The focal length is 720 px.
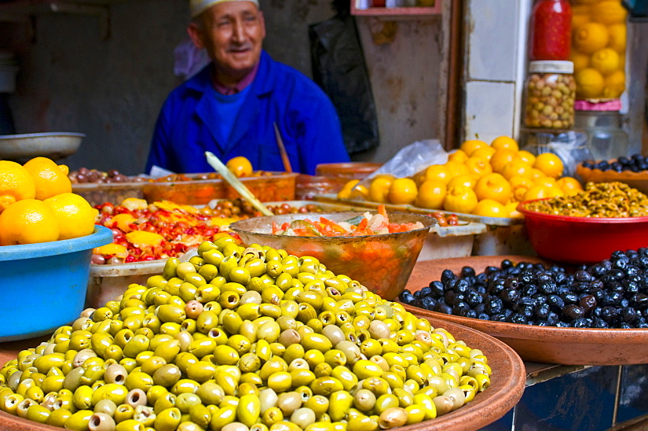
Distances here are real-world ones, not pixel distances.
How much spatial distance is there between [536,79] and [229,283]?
86.9 inches

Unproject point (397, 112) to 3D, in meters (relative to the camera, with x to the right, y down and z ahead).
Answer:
(0.44, -0.62, 4.31)

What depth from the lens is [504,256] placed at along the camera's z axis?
2251 mm

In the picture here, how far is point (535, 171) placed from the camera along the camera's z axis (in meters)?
2.59

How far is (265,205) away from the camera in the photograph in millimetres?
2338

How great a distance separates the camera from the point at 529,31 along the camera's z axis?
3067 millimetres

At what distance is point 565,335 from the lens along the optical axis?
139cm

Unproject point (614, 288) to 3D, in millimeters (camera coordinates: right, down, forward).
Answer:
(650, 163, 1610)

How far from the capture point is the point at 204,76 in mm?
4430

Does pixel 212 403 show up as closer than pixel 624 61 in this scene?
Yes

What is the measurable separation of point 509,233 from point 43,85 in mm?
6194

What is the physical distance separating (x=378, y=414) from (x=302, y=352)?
145 mm

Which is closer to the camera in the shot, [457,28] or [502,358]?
[502,358]

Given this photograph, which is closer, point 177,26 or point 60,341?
point 60,341

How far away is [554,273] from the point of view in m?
1.71

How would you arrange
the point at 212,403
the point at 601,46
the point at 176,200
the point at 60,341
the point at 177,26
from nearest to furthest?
the point at 212,403 < the point at 60,341 < the point at 176,200 < the point at 601,46 < the point at 177,26

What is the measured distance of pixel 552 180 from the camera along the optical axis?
253cm

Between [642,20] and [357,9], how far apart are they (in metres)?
1.45

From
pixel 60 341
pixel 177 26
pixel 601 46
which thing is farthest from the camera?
pixel 177 26

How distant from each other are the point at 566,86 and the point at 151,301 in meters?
2.31

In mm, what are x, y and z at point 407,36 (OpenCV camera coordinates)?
(482, -1034, 4176)

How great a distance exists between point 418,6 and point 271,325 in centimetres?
299

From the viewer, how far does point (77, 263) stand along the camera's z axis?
1.30m
